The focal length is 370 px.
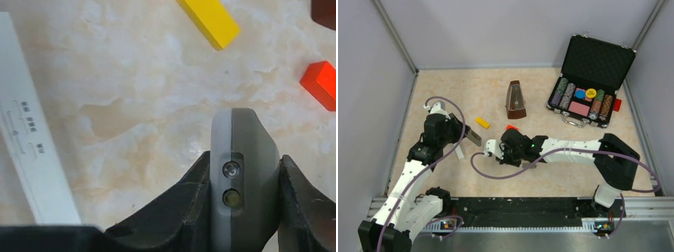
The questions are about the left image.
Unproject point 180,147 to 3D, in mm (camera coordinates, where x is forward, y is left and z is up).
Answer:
(310, -12, -18)

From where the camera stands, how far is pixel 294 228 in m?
0.080

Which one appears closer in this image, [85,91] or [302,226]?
[302,226]

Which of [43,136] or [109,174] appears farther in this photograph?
[109,174]

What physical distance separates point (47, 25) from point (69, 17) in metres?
0.016

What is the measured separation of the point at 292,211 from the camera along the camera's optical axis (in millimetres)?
87

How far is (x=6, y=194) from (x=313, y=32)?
11.77 inches

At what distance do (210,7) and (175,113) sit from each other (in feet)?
0.303

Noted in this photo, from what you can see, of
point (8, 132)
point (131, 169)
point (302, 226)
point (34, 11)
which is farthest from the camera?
point (131, 169)

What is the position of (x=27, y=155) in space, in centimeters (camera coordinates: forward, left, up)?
(24.7, 8.3, -1.8)

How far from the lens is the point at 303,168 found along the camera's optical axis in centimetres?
35.2

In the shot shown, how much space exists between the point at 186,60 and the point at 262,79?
7.7cm

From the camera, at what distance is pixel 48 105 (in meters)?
0.279

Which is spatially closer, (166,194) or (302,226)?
(302,226)

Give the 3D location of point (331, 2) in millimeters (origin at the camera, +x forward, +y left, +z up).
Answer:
(326, -155, 119)

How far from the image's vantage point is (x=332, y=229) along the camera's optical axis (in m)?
0.071

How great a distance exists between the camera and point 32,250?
3.6 centimetres

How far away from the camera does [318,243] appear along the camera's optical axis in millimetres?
60

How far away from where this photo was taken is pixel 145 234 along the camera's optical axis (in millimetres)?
74

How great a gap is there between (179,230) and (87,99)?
0.732ft

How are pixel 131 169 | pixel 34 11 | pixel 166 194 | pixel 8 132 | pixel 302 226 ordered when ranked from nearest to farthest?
pixel 302 226
pixel 166 194
pixel 8 132
pixel 34 11
pixel 131 169

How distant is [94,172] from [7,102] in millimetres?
79

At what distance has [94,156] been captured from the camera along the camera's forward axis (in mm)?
289
